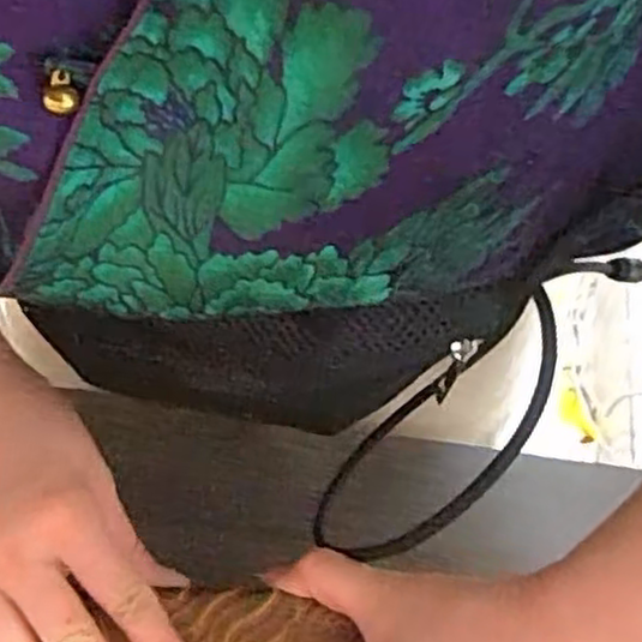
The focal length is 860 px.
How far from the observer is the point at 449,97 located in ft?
0.671

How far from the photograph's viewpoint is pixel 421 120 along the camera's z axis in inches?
8.26

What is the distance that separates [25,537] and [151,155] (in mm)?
145

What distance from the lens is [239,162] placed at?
0.223m

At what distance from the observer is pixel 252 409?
42.5 cm

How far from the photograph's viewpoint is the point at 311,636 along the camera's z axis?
0.332 metres

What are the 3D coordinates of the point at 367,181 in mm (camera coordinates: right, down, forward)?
(11, -35, 225)

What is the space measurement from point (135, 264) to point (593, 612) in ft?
0.570

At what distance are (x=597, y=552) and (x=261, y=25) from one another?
19.2 cm

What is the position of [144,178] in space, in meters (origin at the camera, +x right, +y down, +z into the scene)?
(-0.049, -0.039, 0.235)

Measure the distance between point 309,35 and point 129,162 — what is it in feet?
0.209

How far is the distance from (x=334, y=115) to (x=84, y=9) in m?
0.064

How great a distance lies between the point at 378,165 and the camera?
220mm

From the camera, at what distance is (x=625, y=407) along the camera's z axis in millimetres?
1297

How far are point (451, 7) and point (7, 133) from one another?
114mm

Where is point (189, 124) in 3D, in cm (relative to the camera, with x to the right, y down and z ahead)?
(-3.5, -5.0, 22.3)

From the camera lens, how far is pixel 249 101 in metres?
0.212

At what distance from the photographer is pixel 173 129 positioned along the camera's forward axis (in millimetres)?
225
